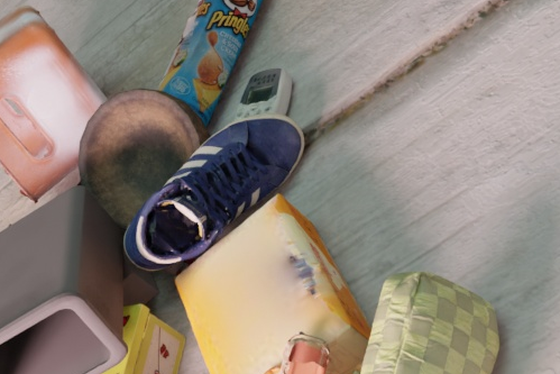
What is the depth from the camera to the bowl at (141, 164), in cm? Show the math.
Opposite edges: (184, 103), (95, 200)
Actual size across the view ≈ 15.1 cm
Size in the image = sqrt((184 - 95)^2 + (200 - 103)^2) = 132 px
Focal length ≈ 1030 px
Distance = focal length * actual size / size in the image = 1030 * 15.1 / 132 = 117.8 cm
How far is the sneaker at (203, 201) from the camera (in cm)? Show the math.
Opposite edges: (128, 259), (293, 121)
Actual size across the view ≈ 22.0 cm
Size in the image = sqrt((293 - 128)^2 + (259 - 121)^2) = 215 px
Distance = focal length * actual size / size in the image = 1030 * 22.0 / 215 = 105.4 cm
